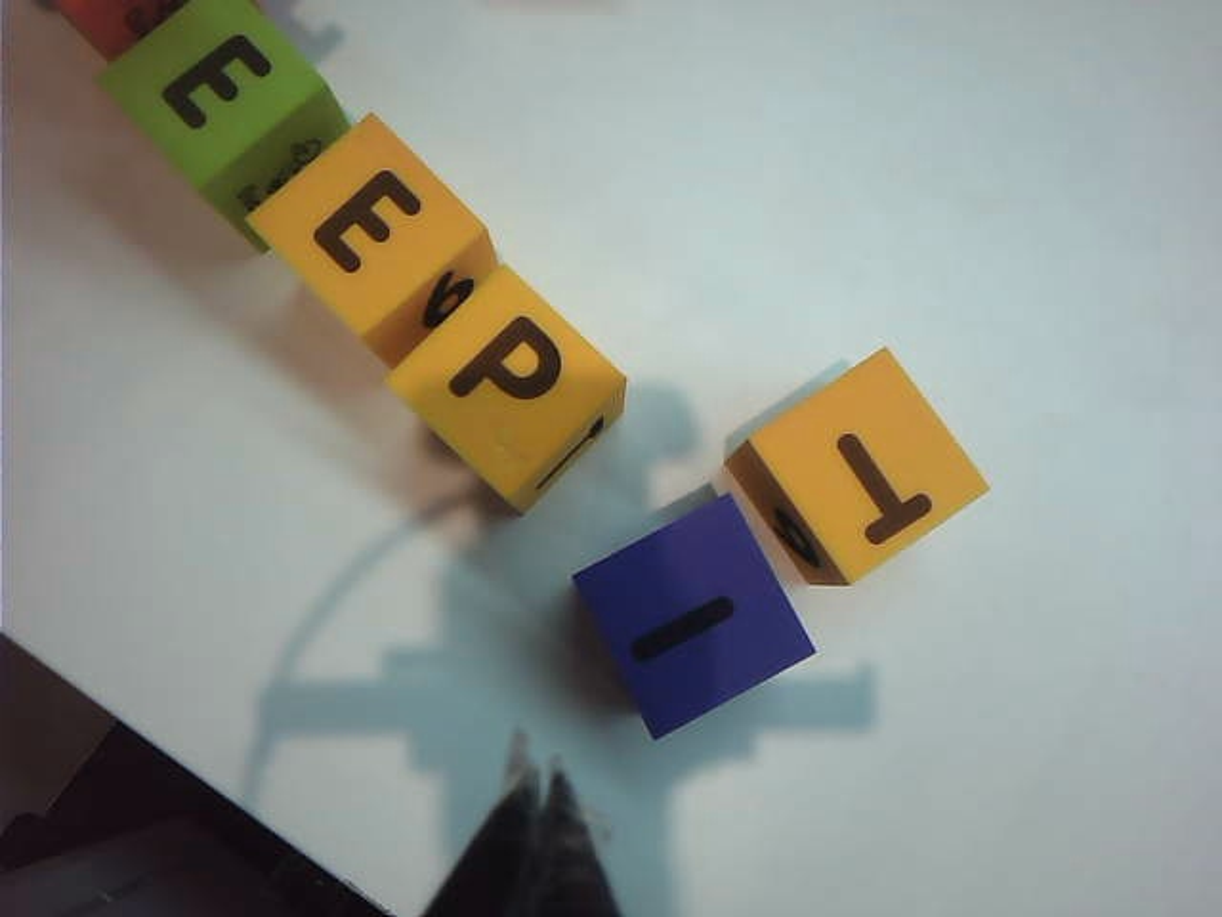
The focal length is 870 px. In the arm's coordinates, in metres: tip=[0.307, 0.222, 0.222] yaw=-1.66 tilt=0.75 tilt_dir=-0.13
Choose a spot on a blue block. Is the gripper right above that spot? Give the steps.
Blue block: pixel (697, 621)
Going straight down, the gripper lands at: (581, 684)
Error right in the picture ≈ 0.032 m
Error up in the picture ≈ 0.020 m
Picture right, in the arm's axes = (cos(yaw), sin(yaw)) = (cos(-1.66), sin(-1.66)) = (-0.089, -0.996)
Picture up, in the arm's axes = (-sin(yaw), cos(yaw)) = (0.996, -0.089)
Move = error right × picture right + error up × picture up = 0.032 × (-0.089, -0.996) + 0.020 × (0.996, -0.089) = (0.017, -0.034) m
New position = tip + move = (0.307, 0.222) + (0.017, -0.034) = (0.324, 0.188) m
Length of the move = √(0.017² + (-0.034)²) = 0.038 m
Lined up (within 0.02 m)? 0.038 ≥ 0.02, so no
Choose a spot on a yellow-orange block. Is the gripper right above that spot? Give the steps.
Yellow-orange block: pixel (506, 383)
Going straight down, the gripper lands at: (581, 684)
Error right in the picture ≈ -0.023 m
Error up in the picture ≈ 0.086 m
Picture right, in the arm's axes = (cos(yaw), sin(yaw)) = (cos(-1.66), sin(-1.66)) = (-0.089, -0.996)
Picture up, in the arm's axes = (-sin(yaw), cos(yaw)) = (0.996, -0.089)
Move = error right × picture right + error up × picture up = -0.023 × (-0.089, -0.996) + 0.086 × (0.996, -0.089) = (0.088, 0.015) m
New position = tip + move = (0.307, 0.222) + (0.088, 0.015) = (0.395, 0.237) m
Length of the move = √(0.088² + 0.015²) = 0.089 m
Lined up (within 0.02 m)? 0.089 ≥ 0.02, so no
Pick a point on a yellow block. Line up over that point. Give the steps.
Yellow block: pixel (860, 469)
Going straight down, the gripper lands at: (581, 684)
Error right in the picture ≈ 0.079 m
Error up in the picture ≈ 0.064 m
Picture right, in the arm's axes = (cos(yaw), sin(yaw)) = (cos(-1.66), sin(-1.66)) = (-0.089, -0.996)
Picture up, in the arm's axes = (-sin(yaw), cos(yaw)) = (0.996, -0.089)
Move = error right × picture right + error up × picture up = 0.079 × (-0.089, -0.996) + 0.064 × (0.996, -0.089) = (0.057, -0.084) m
New position = tip + move = (0.307, 0.222) + (0.057, -0.084) = (0.364, 0.138) m
Length of the move = √(0.057² + (-0.084)²) = 0.102 m
Lined up before the move (within 0.02 m)? 0.102 ≥ 0.02, so no
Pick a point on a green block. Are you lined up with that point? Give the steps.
Green block: pixel (218, 86)
Going straight down, the gripper lands at: (581, 684)
Error right in the picture ≈ -0.111 m
Error up in the picture ≈ 0.174 m
Picture right, in the arm's axes = (cos(yaw), sin(yaw)) = (cos(-1.66), sin(-1.66)) = (-0.089, -0.996)
Picture up, in the arm's axes = (-sin(yaw), cos(yaw)) = (0.996, -0.089)
Move = error right × picture right + error up × picture up = -0.111 × (-0.089, -0.996) + 0.174 × (0.996, -0.089) = (0.183, 0.095) m
New position = tip + move = (0.307, 0.222) + (0.183, 0.095) = (0.490, 0.317) m
Length of the move = √(0.183² + 0.095²) = 0.206 m
Lined up (within 0.02 m)? 0.206 ≥ 0.02, so no
